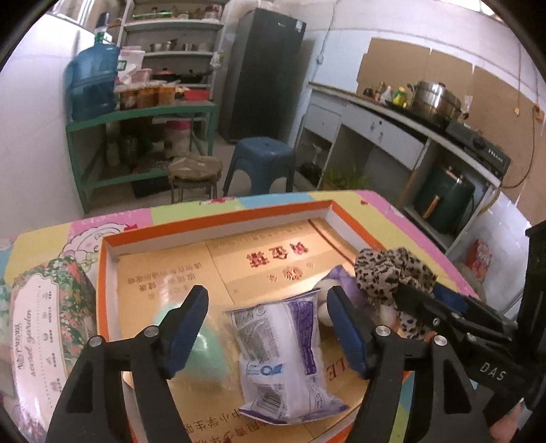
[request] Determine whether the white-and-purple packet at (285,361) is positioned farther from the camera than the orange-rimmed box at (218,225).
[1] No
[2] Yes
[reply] 1
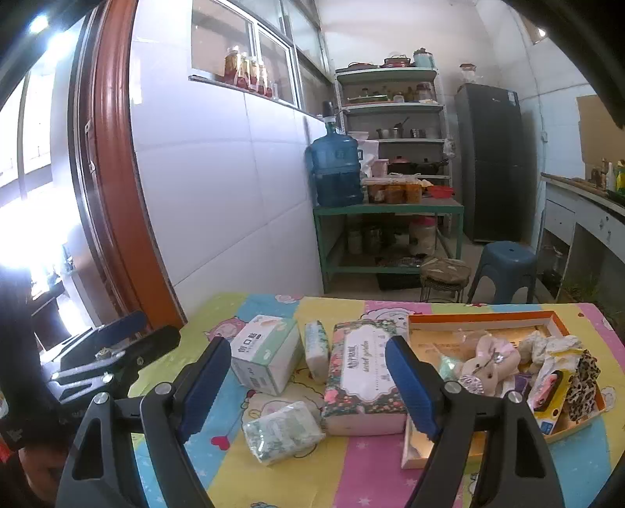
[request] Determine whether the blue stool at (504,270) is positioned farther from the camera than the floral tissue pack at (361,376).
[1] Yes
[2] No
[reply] 1
